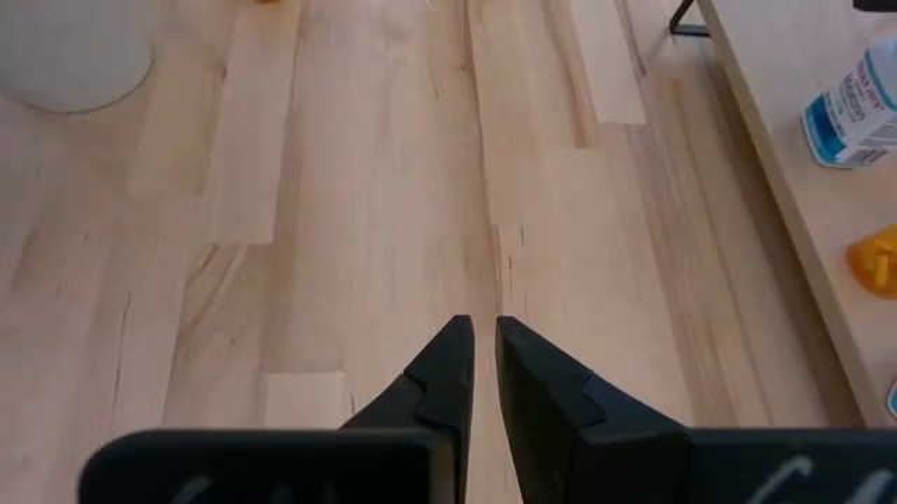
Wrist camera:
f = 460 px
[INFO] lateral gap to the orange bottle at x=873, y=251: Right 239 mm
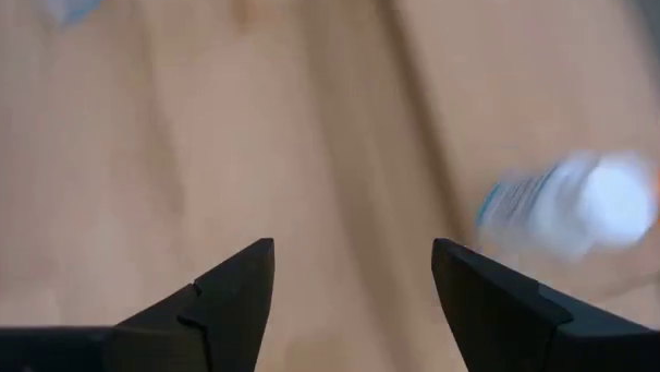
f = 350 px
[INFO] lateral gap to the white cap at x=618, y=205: Right 128 mm
